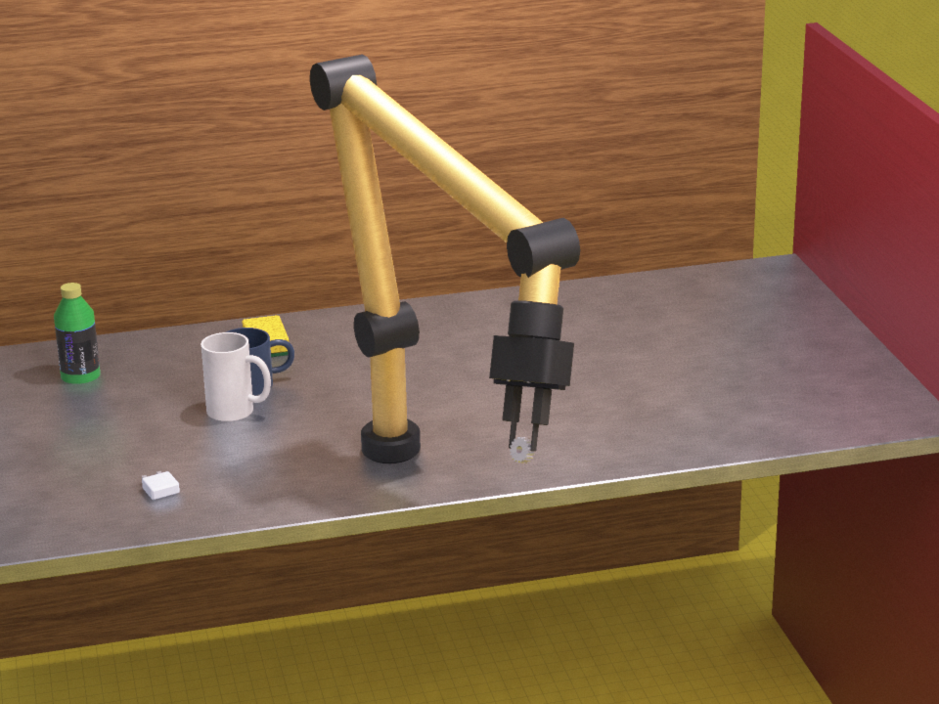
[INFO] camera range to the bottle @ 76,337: 3.12 meters
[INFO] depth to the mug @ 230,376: 3.00 meters
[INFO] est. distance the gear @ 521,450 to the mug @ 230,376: 0.59 meters
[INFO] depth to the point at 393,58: 3.48 meters
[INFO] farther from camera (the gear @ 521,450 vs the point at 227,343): the point at 227,343
